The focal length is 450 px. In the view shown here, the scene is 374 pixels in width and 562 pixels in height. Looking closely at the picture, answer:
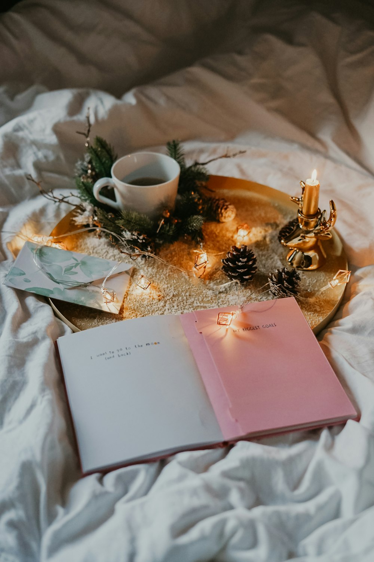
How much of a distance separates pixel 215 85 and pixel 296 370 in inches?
29.4

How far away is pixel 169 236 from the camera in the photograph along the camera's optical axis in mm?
788

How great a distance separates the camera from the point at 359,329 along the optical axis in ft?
2.11

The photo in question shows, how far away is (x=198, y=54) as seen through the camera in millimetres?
1153

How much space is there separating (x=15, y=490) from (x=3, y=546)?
50mm

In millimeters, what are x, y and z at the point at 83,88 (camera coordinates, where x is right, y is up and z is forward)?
(-240, 444, 1045)

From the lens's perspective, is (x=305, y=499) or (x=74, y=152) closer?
(x=305, y=499)

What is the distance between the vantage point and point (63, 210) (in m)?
0.88

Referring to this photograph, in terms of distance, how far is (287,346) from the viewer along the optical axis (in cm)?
63

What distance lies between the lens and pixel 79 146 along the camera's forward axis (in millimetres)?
983

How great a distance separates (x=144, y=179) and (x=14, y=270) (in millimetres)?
277

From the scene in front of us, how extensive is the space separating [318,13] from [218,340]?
0.86 meters

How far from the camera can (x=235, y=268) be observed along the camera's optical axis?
0.71 metres

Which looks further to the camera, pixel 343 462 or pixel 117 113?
pixel 117 113

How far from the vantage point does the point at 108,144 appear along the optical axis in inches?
37.0

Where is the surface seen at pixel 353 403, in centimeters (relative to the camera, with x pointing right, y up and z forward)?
(21, -16, 58)

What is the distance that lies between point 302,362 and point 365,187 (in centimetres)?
46

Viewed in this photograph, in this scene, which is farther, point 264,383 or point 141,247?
point 141,247

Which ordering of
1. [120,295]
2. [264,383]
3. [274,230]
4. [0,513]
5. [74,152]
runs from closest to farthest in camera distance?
[0,513] < [264,383] < [120,295] < [274,230] < [74,152]

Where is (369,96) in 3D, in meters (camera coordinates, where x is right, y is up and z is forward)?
(0.40, 0.40, 0.99)

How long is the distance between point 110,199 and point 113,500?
50 centimetres

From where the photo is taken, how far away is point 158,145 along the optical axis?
1.06 m

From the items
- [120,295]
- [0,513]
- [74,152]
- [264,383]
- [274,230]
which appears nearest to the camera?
[0,513]
